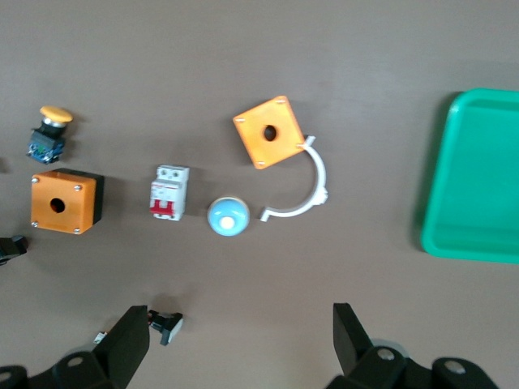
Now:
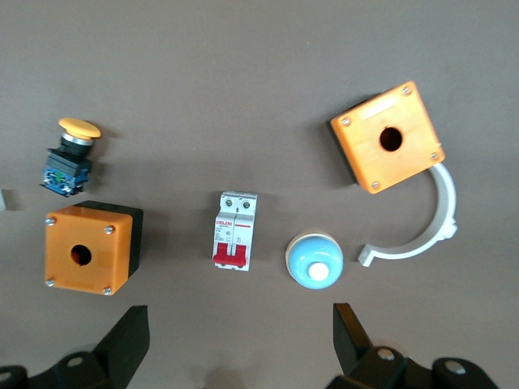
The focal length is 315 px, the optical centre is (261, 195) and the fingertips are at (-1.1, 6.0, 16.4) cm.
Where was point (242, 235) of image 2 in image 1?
[171, 195]
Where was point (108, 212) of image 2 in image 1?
[77, 176]
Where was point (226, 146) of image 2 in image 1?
[166, 132]
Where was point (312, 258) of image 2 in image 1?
[224, 213]
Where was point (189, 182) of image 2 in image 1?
[138, 157]
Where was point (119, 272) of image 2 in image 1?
[86, 218]
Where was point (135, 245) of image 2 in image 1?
[98, 201]
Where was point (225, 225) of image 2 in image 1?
[158, 187]
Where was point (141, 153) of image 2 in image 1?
[103, 134]
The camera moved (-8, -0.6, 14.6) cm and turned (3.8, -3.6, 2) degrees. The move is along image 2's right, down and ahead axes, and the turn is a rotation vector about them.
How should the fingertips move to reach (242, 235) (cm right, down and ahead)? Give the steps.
Same point in image 1: (171, 195)
Lens distortion: small
Without the rotation = (171, 195) rotated by (-3.8, 3.6, -2) degrees = (192, 219)
Shift in x = 192 - 242 = -50 px
Pixels from centre = 192 - 261 = -69 px
Depth = (focal length * move right - pixels from centre * move ahead) / shift = (315 * (-8) - (-69) * 14.6) / (-50) = (-2520 - (-1007.4)) / (-50) = -1512.6 / (-50) = 30.3 cm
Right of the camera = (x - centre x) * depth / focal length = (242 - 261) * 30.3 / 315 = -1.8 cm
Down from the camera = (y - centre y) * depth / focal length = (235 - 195) * 30.3 / 315 = 3.8 cm
From the fingertips = (right, down, depth) - fingertips = (-1.8, 3.8, 30.3) - (-1.1, 6.0, 16.4) = (-0.7, -2.2, 13.9) cm
Would closing now pinch that exact spot? no
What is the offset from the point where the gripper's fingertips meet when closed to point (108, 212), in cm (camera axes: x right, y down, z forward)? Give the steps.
Same point in image 1: (77, 176)
Lens distortion: small
Without the rotation = (77, 176) rotated by (-3.8, 3.6, -2) degrees = (103, 203)
Shift in y = 203 - 212 = -9 px, too small to triangulate
Depth by eye: about 32.6 cm
Right of the camera: about -16.0 cm
Down from the camera: about 1.8 cm
From the fingertips = (right, down, depth) - fingertips = (-16.0, 1.8, 32.6) - (-1.1, 6.0, 16.4) = (-14.9, -4.2, 16.2) cm
Would closing now pinch that exact spot? no
